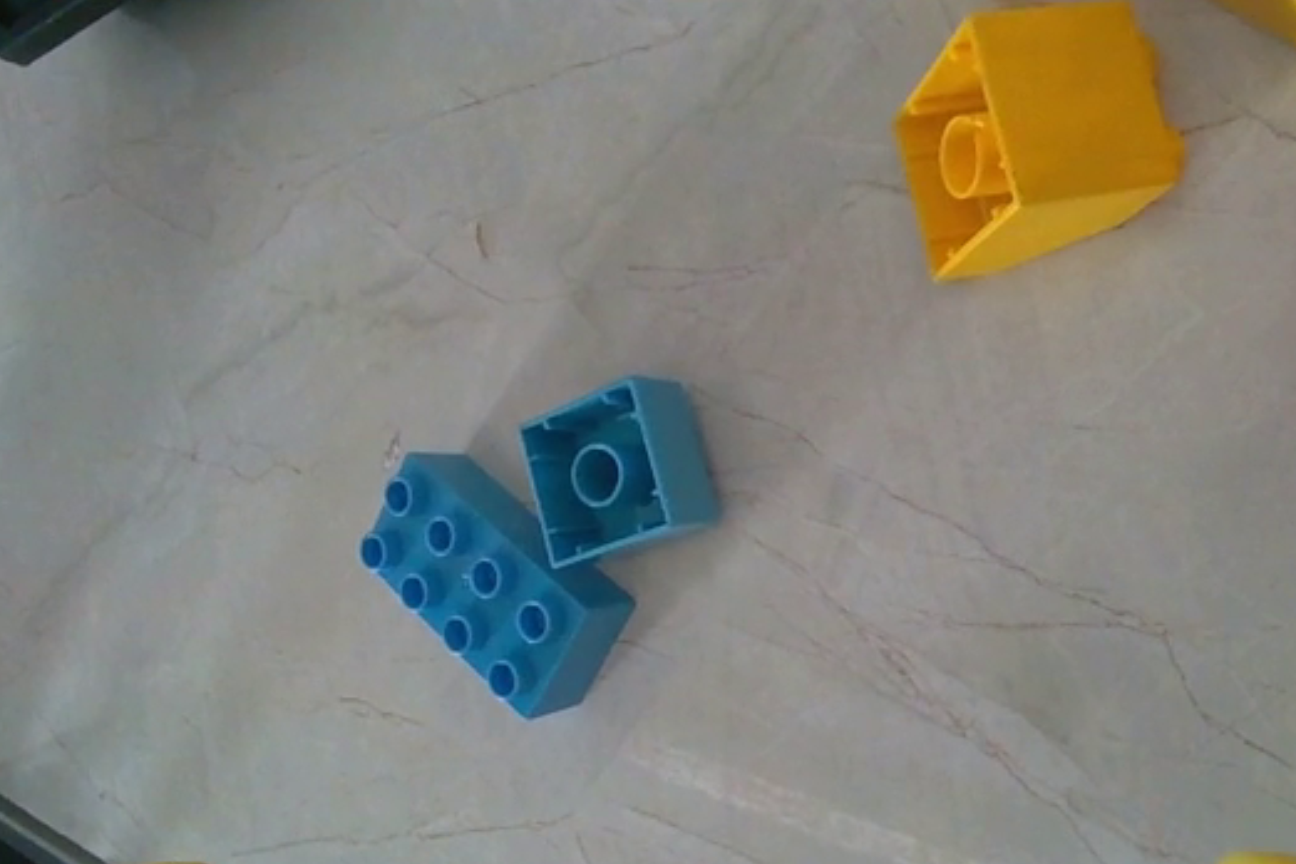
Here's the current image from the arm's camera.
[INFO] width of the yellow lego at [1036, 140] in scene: 4 cm
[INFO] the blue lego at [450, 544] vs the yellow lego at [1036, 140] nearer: the yellow lego
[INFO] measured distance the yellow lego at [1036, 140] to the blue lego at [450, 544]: 14 cm
